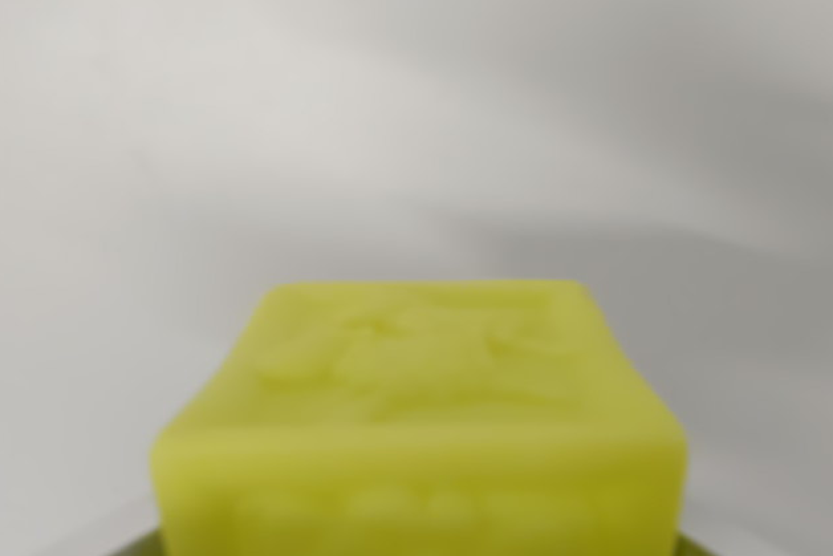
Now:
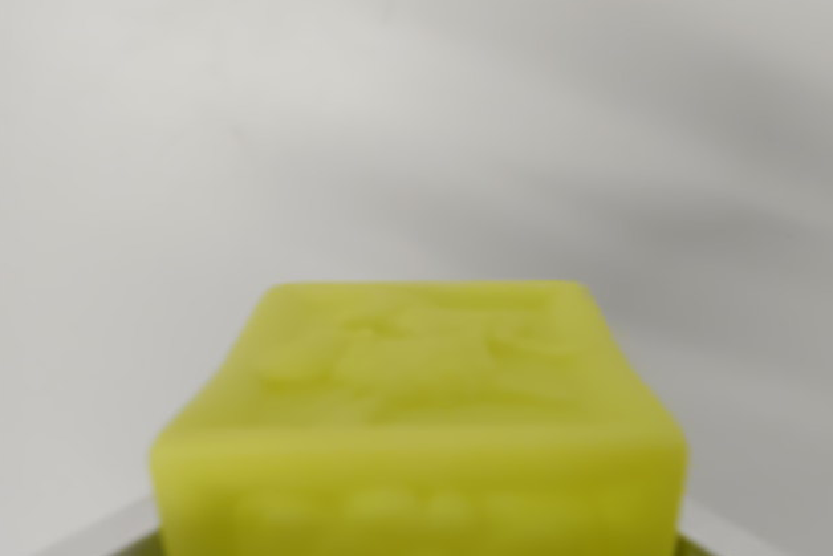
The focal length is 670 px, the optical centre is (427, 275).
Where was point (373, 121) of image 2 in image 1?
[344, 143]
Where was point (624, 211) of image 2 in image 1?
[715, 273]
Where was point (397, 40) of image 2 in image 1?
[379, 20]
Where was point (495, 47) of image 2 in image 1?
[529, 30]
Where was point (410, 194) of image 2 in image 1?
[401, 249]
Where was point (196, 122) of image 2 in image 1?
[78, 145]
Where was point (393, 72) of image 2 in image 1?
[373, 69]
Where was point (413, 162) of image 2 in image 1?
[404, 203]
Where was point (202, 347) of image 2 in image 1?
[102, 464]
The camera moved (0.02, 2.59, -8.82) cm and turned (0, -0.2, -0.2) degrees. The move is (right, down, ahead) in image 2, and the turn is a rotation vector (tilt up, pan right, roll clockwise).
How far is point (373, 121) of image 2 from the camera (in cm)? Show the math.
In image 1: (344, 143)
Lens distortion: small
Corrected for the turn = (344, 143) rotated by (0, 0.2, 0.2) degrees = (347, 143)
Shift in x = 347 − 373 = -26 px
Pixels from centre = 347 − 427 = -80 px
Depth = (focal length × move right − pixels from centre × move ahead) / shift = (670 × 0.02 − (-80) × (-8.82)) / (-26) = (13.4 − 705.6) / (-26) = -692.2 / (-26) = 26.6 cm
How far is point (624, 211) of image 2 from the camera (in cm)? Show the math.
In image 1: (715, 273)
Lens distortion: small
Corrected for the turn = (715, 273) rotated by (0, 0.2, 0.2) degrees = (718, 274)
Shift in x = 718 − 624 = 94 px
Pixels from centre = 718 − 427 = 291 px
Depth = (focal length × move right − pixels from centre × move ahead) / shift = (670 × 0.02 − 291 × (-8.82)) / 94 = (13.4 − (-2566.62)) / 94 = 2580.02 / 94 = 27.4 cm
